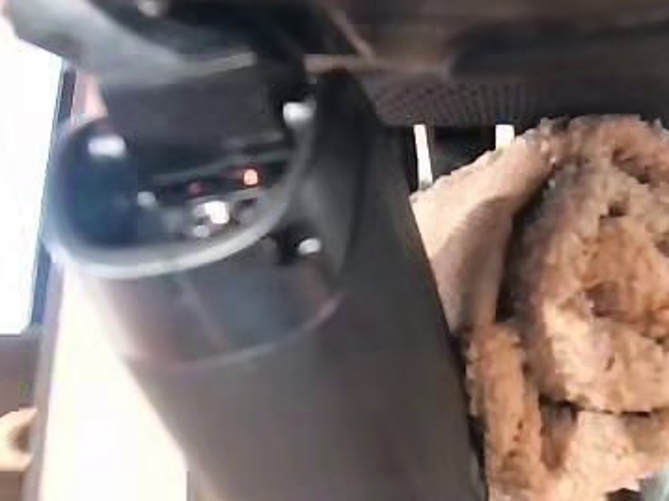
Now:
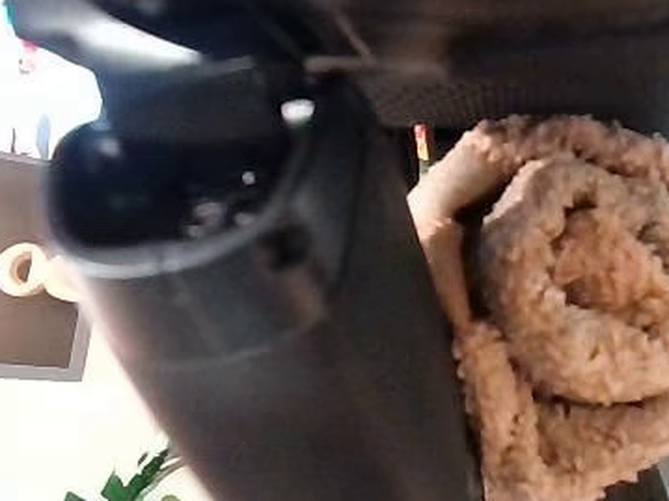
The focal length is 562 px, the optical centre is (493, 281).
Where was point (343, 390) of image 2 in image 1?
on the gripper
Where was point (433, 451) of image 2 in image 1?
on the gripper
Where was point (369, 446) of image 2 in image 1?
on the gripper
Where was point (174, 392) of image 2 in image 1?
on the gripper
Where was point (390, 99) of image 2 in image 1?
on the gripper
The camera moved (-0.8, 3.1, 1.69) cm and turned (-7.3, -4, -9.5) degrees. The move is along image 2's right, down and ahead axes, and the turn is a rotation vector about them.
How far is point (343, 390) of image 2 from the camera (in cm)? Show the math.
Same point in image 1: it moves with the camera, so can't triangulate
Depth by eye ≈ 6.7 cm
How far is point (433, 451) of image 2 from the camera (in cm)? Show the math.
Same point in image 1: it moves with the camera, so can't triangulate
Depth by eye ≈ 8.2 cm
